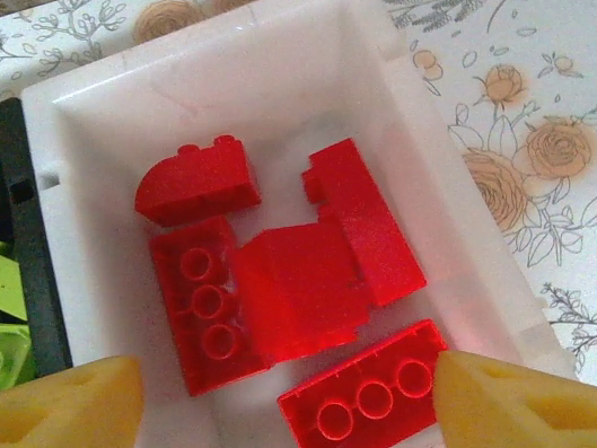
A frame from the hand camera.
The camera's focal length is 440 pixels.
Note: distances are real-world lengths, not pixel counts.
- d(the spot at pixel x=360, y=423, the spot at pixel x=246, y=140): 12.3 centimetres
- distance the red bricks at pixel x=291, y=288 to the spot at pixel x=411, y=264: 4.3 centimetres
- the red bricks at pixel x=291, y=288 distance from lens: 15.7 centimetres
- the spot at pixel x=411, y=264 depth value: 15.9 centimetres
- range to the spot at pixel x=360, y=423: 15.6 centimetres
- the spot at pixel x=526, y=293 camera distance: 11.4 centimetres
